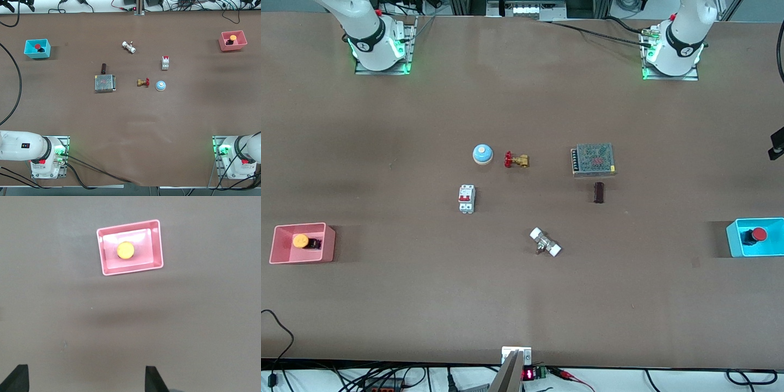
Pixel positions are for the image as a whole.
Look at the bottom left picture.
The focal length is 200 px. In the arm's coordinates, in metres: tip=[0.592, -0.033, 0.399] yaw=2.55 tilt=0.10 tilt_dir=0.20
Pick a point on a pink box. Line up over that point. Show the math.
Pink box: pixel (129, 225)
Spot straight below the gripper: (106, 293)
Offset right in the image ≈ 0.058 m
Offset up in the image ≈ 0.169 m
Image right, in the arm's axes = (cos(yaw), sin(yaw)) = (cos(2.55), sin(2.55)) = (-0.830, 0.558)
Image up, in the arm's axes = (-sin(yaw), cos(yaw)) = (-0.558, -0.830)
Move = offset right * image right + offset up * image up = 0.058 * (-0.830, 0.558) + 0.169 * (-0.558, -0.830) = (-0.142, -0.108) m
Target = tip + move = (0.592, -0.033) + (-0.142, -0.108) = (0.450, -0.141) m
Distance to move = sqrt((-0.142)^2 + (-0.108)^2) = 0.178 m
Lined up already (within 0.02 m)? 0.178 >= 0.02, so no
